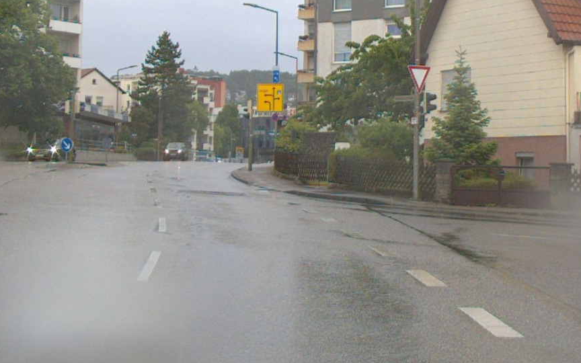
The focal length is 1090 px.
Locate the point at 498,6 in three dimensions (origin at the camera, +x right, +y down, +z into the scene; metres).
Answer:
(6.43, -5.15, 33.13)

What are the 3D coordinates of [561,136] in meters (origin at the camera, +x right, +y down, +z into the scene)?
(7.70, -1.20, 30.53)

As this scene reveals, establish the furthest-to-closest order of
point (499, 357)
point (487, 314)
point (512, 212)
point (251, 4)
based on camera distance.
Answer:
point (251, 4)
point (512, 212)
point (487, 314)
point (499, 357)

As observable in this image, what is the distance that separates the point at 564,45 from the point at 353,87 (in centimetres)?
1083

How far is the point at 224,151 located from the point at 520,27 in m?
30.3

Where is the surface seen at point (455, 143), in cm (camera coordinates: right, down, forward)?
(462, -101, 3015)

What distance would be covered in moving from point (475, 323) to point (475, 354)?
4.32 ft

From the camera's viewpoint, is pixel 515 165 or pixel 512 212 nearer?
pixel 512 212

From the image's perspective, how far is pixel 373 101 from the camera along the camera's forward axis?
40.5 metres

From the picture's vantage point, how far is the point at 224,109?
60384mm

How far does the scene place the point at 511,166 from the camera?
107ft

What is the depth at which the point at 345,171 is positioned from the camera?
110 ft

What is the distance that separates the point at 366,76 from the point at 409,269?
27.4m

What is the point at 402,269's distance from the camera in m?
13.2

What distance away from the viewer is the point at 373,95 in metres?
40.4

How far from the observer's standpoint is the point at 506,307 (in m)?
10.4

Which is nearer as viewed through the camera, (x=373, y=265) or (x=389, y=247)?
(x=373, y=265)

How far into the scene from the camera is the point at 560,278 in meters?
12.6

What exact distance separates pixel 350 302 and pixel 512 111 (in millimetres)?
23098

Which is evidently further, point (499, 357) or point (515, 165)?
point (515, 165)

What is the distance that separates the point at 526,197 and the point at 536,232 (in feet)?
27.9

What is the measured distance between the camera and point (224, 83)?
6022 cm

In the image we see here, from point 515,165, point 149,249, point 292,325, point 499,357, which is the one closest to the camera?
point 499,357
